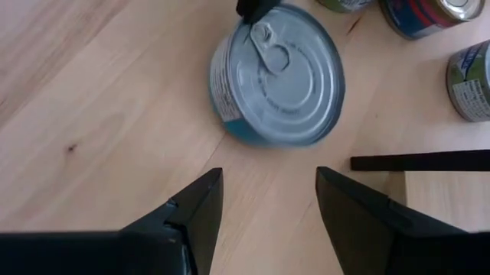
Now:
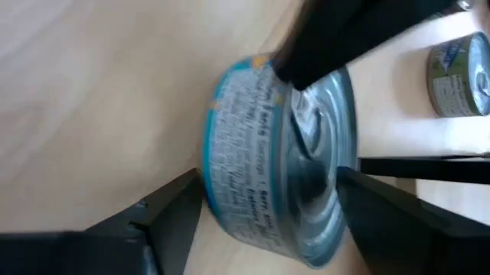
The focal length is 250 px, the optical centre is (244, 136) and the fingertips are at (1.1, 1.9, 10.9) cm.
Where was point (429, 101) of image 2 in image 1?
[452, 106]
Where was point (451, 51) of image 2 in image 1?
[468, 57]
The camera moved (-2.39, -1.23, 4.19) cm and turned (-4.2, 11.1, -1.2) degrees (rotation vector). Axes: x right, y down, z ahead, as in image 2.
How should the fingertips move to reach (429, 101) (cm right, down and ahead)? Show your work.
In image 1: (452, 106)
Lens distortion: small
With the camera's turn undone = (452, 106) rotated by (4.2, -11.1, 1.2) degrees = (383, 96)
Parallax in x = 383 - 429 = -46 px
Pixels from centre = 383 - 244 = 139 px
Depth = (focal length * move right - pixels from centre * move ahead) / parallax = (250 * (-2.39) - 139 * 4.19) / (-46) = (-597.5 - 582.41) / (-46) = -1179.91 / (-46) = 25.7 cm
Right of the camera ≈ 19.3 cm
Down from the camera ≈ -3.7 cm
From the fingertips = (right, down, depth) - fingertips = (19.3, -3.7, 25.7) - (1.1, 1.9, 10.9) = (18.2, -5.6, 14.8) cm
Is that point where the fingertips would close? no
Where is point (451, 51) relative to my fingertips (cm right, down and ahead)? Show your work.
In image 1: (468, 57)
Lens distortion: small
With the camera's turn undone = (468, 57) rotated by (4.2, -11.1, 1.2) degrees = (398, 52)
Parallax in x = 398 - 451 = -53 px
Pixels from centre = 398 - 244 = 154 px
Depth = (focal length * move right - pixels from centre * move ahead) / parallax = (250 * (-2.39) - 154 * 4.19) / (-53) = (-597.5 - 645.26) / (-53) = -1242.76 / (-53) = 23.4 cm
Right of the camera ≈ 19.6 cm
Down from the camera ≈ -8.1 cm
From the fingertips = (right, down, depth) - fingertips = (19.6, -8.1, 23.4) - (1.1, 1.9, 10.9) = (18.5, -10.0, 12.5) cm
Is that point where the fingertips would close? no
